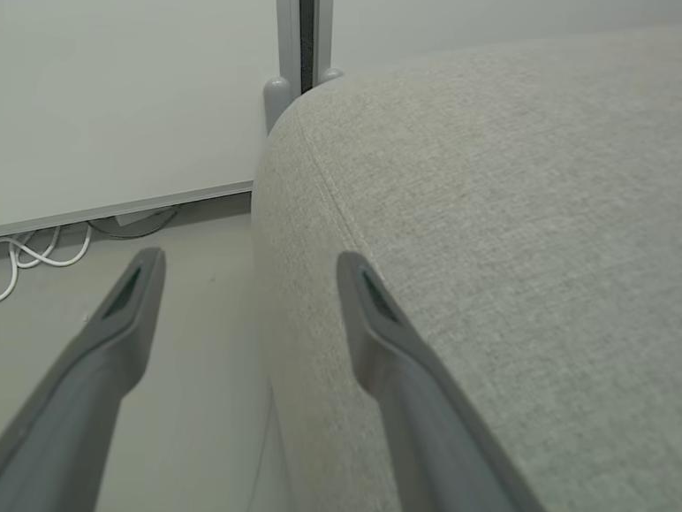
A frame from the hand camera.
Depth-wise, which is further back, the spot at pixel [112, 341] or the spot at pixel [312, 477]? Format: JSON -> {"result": "spot at pixel [312, 477]"}
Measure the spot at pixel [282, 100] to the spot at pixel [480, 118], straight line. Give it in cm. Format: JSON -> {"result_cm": 43}
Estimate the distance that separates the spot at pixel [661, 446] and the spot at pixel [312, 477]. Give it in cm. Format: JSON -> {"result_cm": 13}
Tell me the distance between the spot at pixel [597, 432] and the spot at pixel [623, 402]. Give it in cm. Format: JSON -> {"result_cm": 1}
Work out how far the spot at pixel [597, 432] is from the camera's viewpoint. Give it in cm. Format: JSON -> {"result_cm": 13}
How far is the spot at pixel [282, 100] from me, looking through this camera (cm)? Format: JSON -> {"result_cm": 61}
